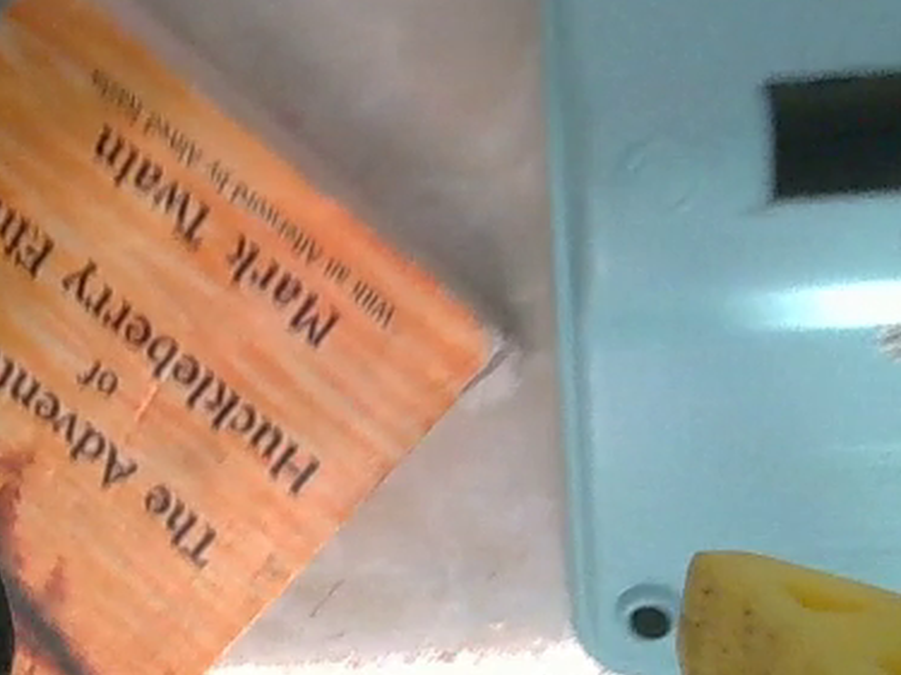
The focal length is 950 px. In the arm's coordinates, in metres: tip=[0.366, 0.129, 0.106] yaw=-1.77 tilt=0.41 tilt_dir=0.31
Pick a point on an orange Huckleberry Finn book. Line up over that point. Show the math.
Orange Huckleberry Finn book: pixel (147, 378)
Going straight down, the gripper lands at: (431, 401)
Error right in the picture ≈ -0.052 m
Error up in the picture ≈ 0.003 m
Picture right, in the arm's axes = (cos(yaw), sin(yaw)) = (cos(-1.77), sin(-1.77)) = (-0.198, -0.980)
Picture up, in the arm's axes = (-sin(yaw), cos(yaw)) = (0.980, -0.198)
Move = error right × picture right + error up × picture up = -0.052 × (-0.198, -0.980) + 0.003 × (0.980, -0.198) = (0.013, 0.050) m
Goal = tip + move = (0.366, 0.129) + (0.013, 0.050) = (0.379, 0.179) m
Distance to move = √(0.013² + 0.050²) = 0.052 m
Lined up before the move (within 0.02 m)? 0.052 ≥ 0.02, so no
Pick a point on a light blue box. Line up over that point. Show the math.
Light blue box: pixel (844, 258)
Going straight down, the gripper lands at: (431, 401)
Error right in the picture ≈ 0.065 m
Error up in the picture ≈ 0.028 m
Picture right, in the arm's axes = (cos(yaw), sin(yaw)) = (cos(-1.77), sin(-1.77)) = (-0.198, -0.980)
Picture up, in the arm's axes = (-sin(yaw), cos(yaw)) = (0.980, -0.198)
Move = error right × picture right + error up × picture up = 0.065 × (-0.198, -0.980) + 0.028 × (0.980, -0.198) = (0.015, -0.069) m
Goal = tip + move = (0.366, 0.129) + (0.015, -0.069) = (0.381, 0.060) m
Distance to move = √(0.015² + (-0.069)²) = 0.071 m
Lined up before the move (within 0.02 m)? 0.071 ≥ 0.02, so no
